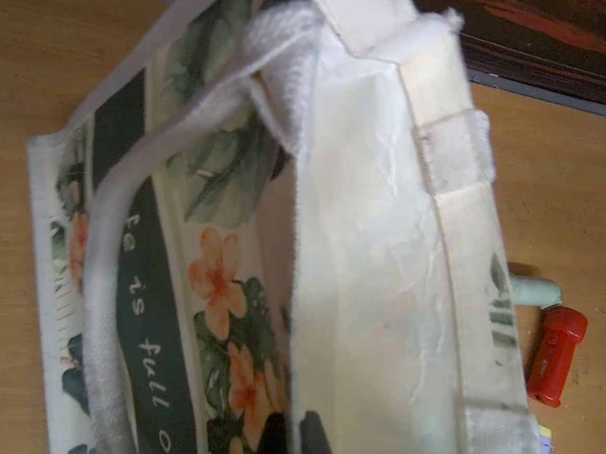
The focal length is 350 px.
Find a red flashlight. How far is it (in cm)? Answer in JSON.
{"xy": [564, 327], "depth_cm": 46.5}
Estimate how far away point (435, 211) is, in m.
0.188
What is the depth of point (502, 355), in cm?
18.0
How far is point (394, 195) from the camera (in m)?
0.189
